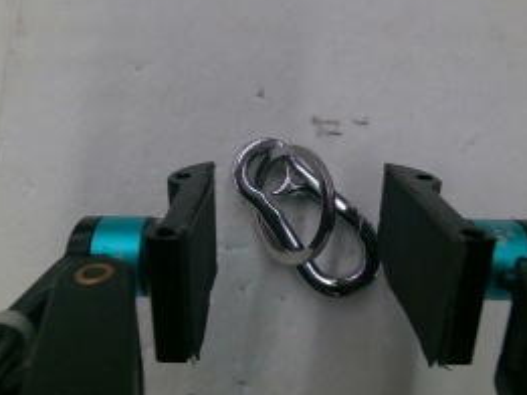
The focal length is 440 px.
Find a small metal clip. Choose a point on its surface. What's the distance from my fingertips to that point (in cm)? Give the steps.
Where the fingertips would meet: pixel (293, 206), depth ~ 11.4 cm
Small metal clip: pixel (307, 178), depth ~ 11.9 cm
Ahead = object depth - fingertip depth = 11.9 - 11.4 = 0.5 cm
Right of the fingertips ~ 0.4 cm
Down from the fingertips ~ -0.7 cm
Straight-line distance = sqrt(ahead**2 + right**2 + down**2) = sqrt(0.5**2 + 0.4**2 + (-0.7)**2) = 0.9 cm
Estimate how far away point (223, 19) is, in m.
0.131
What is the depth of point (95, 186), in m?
0.128
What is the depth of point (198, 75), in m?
0.129
